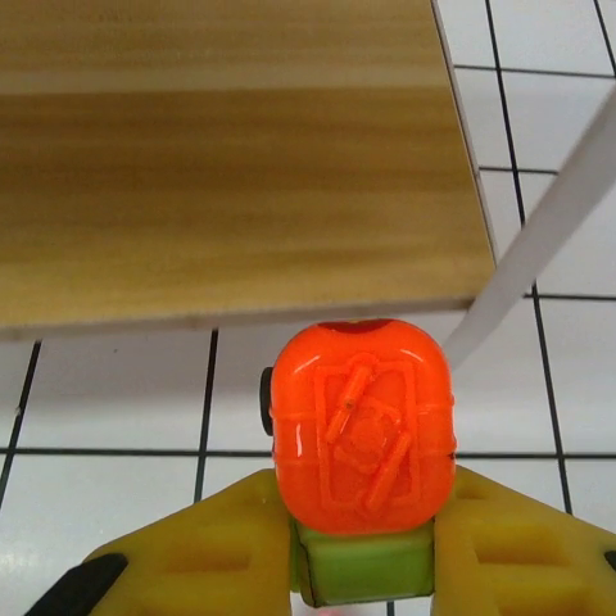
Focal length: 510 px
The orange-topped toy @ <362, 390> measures 2.3 cm across.
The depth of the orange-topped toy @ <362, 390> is 6.4 cm.
